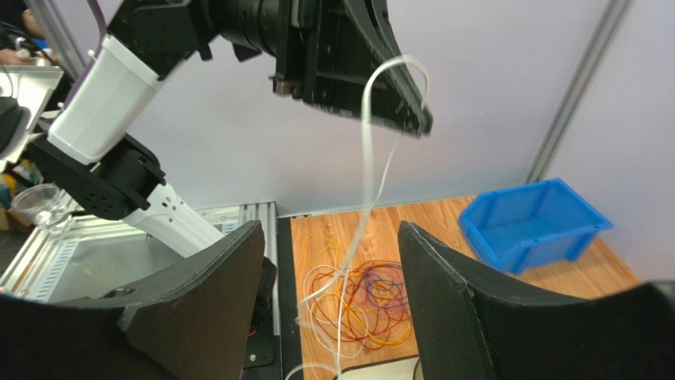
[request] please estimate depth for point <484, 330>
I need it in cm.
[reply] 6.5 cm
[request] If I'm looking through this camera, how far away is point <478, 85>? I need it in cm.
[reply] 75.4 cm
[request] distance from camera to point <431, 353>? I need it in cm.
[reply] 10.2 cm
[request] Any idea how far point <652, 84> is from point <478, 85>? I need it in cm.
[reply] 30.3 cm
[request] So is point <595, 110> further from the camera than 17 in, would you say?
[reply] yes
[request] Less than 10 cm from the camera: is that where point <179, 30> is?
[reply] no
